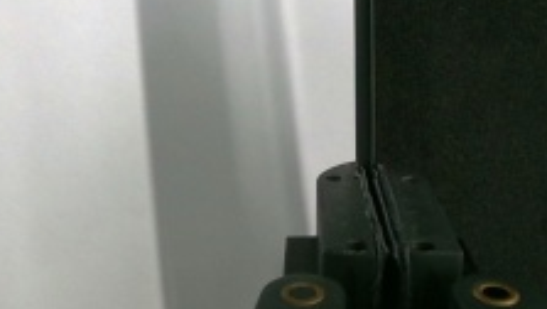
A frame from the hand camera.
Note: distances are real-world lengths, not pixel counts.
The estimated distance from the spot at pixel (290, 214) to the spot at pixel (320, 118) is 4.0 centimetres.
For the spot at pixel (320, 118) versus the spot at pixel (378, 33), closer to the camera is the spot at pixel (378, 33).
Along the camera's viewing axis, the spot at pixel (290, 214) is 17.3 centimetres out.
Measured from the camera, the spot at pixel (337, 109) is 20.2 centimetres away.
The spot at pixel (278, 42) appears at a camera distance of 18.9 centimetres.
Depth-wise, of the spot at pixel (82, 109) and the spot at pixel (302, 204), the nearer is the spot at pixel (82, 109).
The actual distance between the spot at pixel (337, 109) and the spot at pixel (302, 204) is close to 4.4 centimetres.
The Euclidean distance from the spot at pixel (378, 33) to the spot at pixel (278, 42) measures 8.7 centimetres.
